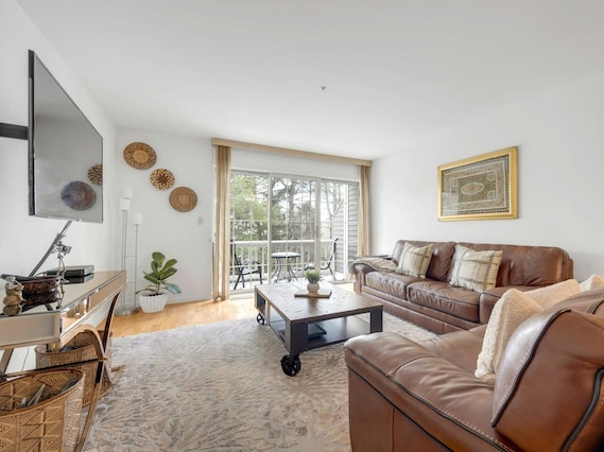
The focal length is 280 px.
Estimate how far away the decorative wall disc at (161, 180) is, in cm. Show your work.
Endpoints: (149, 179), (175, 179)
Real size ~ 34.6 cm
Size in the image = 175 - 149 = 26 px
Distance = focal length * real size / size in the image = 280 * 34.6 / 26 = 372.6 cm
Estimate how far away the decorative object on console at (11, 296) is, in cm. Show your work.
Endpoints: (14, 277), (9, 316)
Real size ~ 13.9 cm
Size in the image = sqrt((14 - 9)**2 + (316 - 277)**2) = 39 px
Distance = focal length * real size / size in the image = 280 * 13.9 / 39 = 99.8 cm
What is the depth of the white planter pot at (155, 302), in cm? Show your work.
Endpoints: (138, 302), (167, 302)
Real size ~ 34.9 cm
Size in the image = 167 - 138 = 29 px
Distance = focal length * real size / size in the image = 280 * 34.9 / 29 = 337.0 cm
